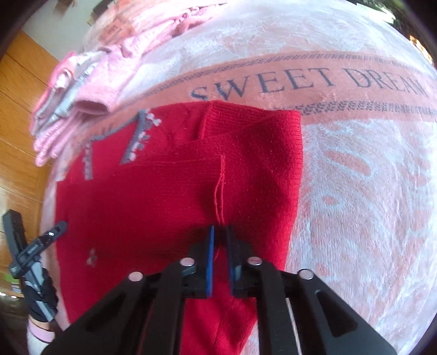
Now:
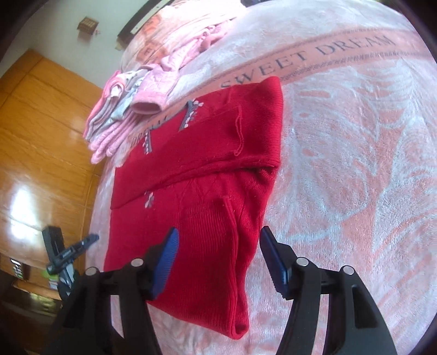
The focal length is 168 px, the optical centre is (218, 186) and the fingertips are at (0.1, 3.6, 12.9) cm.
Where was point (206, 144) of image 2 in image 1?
[162, 209]
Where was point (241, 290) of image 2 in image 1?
out of view
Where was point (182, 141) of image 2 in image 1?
[125, 187]
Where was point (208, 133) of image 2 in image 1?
[164, 192]
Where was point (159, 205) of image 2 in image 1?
[102, 270]
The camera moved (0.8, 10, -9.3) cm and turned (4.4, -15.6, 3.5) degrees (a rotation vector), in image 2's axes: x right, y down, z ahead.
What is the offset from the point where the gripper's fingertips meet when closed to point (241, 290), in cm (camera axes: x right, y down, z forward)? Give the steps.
In image 1: out of view, so can't triangulate
Depth: about 14.3 cm
Right of the camera: about 2.3 cm
Down from the camera: about 10.4 cm
Offset = (right, down, depth) - fingertips = (2.3, 10.4, 14.3) - (0.1, 3.6, 12.9) = (2.2, 6.8, 1.4) cm
Between the fingers? no
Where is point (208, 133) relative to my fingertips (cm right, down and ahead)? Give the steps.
In image 1: (164, 192)
Lens distortion: small
Corrected for the turn = (164, 192) rotated by (-4.4, 15.6, -3.5) degrees = (212, 206)
Parallax in y = 206 - 133 = 73 px
Pixels from centre = 206 - 186 = 20 px
Depth = (focal length * move down - pixels from centre * move ahead) / parallax = (168 * 10 - 20 * (-9.3)) / 73 = (1680 - (-186)) / 73 = 1866 / 73 = 25.6 cm
Right of the camera: about -1.6 cm
Down from the camera: about -8.3 cm
Offset = (right, down, depth) - fingertips = (-1.6, -8.3, 25.6) - (0.1, 3.6, 12.9) = (-1.7, -11.9, 12.7) cm
Between the fingers? no
